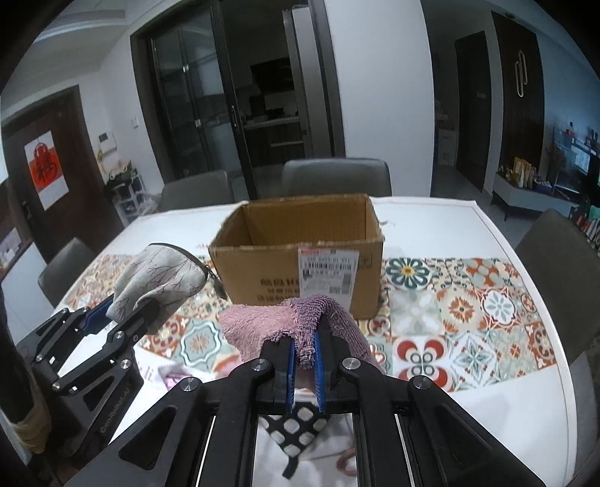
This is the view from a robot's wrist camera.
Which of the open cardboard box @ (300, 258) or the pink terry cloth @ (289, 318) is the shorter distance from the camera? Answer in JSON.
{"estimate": "pink terry cloth"}
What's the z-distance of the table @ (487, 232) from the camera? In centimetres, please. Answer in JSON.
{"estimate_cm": 46.9}
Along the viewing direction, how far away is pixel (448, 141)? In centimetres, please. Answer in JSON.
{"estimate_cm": 257.6}
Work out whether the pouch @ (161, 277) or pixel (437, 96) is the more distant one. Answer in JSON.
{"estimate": "pixel (437, 96)"}
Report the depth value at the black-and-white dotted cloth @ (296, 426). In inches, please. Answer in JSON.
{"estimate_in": 8.1}
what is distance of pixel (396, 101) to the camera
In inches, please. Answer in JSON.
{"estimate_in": 41.2}
